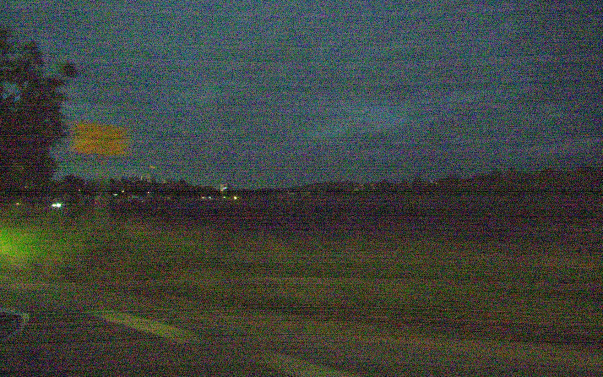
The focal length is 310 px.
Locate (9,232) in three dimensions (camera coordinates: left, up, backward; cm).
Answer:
(664, -83, -701)

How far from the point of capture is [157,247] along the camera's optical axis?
214 inches

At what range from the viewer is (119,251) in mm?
5352

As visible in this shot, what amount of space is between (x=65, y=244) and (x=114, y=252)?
158 centimetres

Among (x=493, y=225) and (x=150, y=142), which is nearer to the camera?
(x=150, y=142)

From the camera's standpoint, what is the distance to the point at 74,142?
20.2 feet

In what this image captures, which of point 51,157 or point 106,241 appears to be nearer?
point 106,241

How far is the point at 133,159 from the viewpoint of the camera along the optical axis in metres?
6.71

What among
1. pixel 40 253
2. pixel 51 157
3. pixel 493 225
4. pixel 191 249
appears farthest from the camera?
pixel 51 157

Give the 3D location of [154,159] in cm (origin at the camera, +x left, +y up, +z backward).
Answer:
(335, 76, -703)

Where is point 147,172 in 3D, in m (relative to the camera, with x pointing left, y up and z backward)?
(3.42, 0.46, -6.83)

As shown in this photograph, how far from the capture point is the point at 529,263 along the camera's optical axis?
30.7ft

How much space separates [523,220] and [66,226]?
71.9 ft

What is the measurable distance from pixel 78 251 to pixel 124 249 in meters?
1.11

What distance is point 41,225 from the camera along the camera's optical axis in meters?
6.88

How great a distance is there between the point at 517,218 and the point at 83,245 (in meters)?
24.0

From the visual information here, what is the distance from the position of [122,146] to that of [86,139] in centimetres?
63

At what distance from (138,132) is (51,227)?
2.78 metres

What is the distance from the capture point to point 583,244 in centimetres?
931

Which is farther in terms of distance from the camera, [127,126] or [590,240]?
[590,240]

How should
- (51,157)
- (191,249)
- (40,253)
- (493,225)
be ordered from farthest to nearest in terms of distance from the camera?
(51,157), (493,225), (40,253), (191,249)

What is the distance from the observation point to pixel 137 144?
6765 mm

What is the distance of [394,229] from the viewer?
17.3 metres
